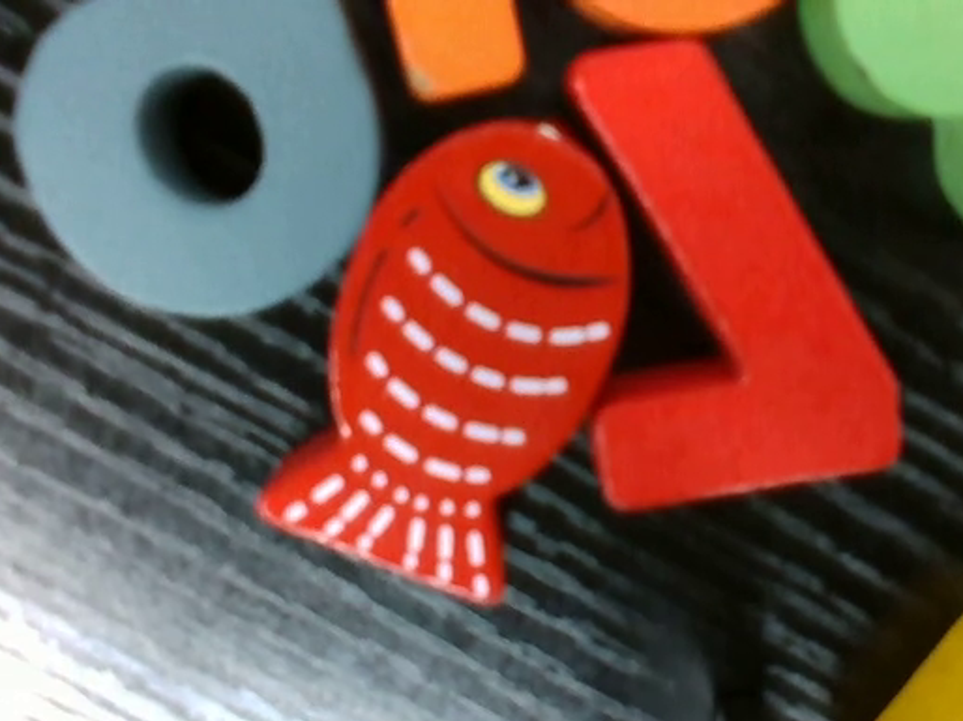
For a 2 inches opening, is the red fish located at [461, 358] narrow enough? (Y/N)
Y.
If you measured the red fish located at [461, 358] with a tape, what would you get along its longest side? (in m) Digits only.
0.040
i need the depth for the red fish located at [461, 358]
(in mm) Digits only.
94
